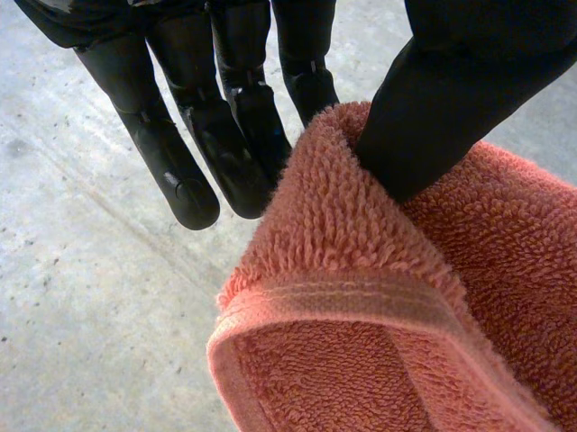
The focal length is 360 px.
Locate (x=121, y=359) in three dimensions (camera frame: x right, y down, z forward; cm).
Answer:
(-28.1, 23.6, 58.7)

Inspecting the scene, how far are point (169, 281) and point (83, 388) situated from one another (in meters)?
0.212

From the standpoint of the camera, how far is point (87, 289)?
62.7 centimetres

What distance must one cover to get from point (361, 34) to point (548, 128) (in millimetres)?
589

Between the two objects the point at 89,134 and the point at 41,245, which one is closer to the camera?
the point at 41,245

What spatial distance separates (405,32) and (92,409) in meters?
1.178

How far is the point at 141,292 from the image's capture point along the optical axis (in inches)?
25.17

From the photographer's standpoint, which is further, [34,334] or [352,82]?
[352,82]

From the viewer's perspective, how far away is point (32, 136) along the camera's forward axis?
2.438 feet

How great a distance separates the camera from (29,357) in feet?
1.864

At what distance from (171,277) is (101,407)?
0.753 feet

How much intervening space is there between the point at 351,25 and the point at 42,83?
2.675ft

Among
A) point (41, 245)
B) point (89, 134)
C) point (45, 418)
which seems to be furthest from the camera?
point (89, 134)

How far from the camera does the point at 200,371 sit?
1.960 ft

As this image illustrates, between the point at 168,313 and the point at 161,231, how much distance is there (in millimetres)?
162

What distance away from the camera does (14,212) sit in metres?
0.666

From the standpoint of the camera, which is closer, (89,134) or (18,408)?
(18,408)

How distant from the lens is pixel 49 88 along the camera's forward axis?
2.634 feet

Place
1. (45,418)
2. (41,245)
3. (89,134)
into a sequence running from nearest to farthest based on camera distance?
(45,418), (41,245), (89,134)

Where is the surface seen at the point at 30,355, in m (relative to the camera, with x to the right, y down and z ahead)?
(-0.421, 0.223, 0.569)

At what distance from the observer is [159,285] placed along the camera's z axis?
0.649 meters

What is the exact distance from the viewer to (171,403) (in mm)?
570

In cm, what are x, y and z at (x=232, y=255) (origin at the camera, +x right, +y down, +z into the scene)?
(-11.2, 7.1, 69.5)
